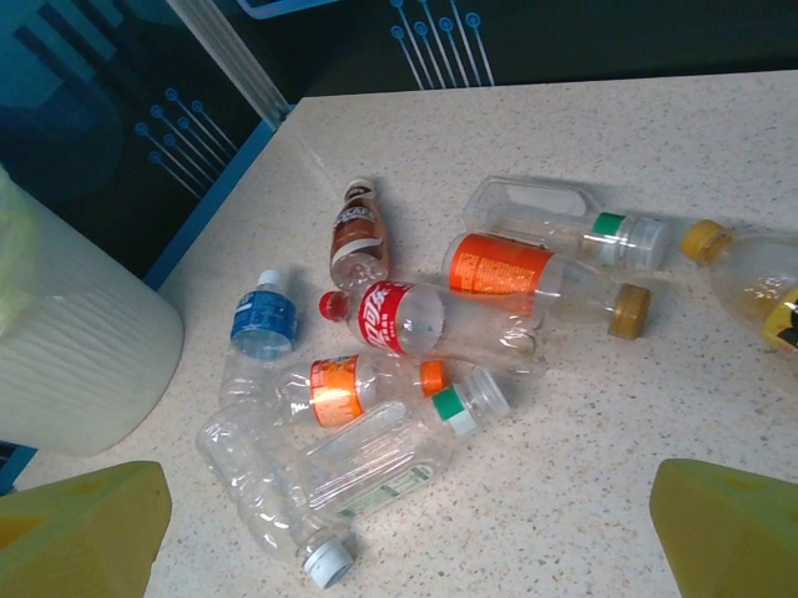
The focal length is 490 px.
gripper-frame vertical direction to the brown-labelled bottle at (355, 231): down
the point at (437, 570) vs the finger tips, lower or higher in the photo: lower
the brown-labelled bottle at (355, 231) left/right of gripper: left
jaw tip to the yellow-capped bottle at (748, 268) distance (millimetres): 314
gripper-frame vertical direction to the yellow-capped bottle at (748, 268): down
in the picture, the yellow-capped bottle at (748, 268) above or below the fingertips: above
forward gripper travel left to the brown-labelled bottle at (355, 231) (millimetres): 394
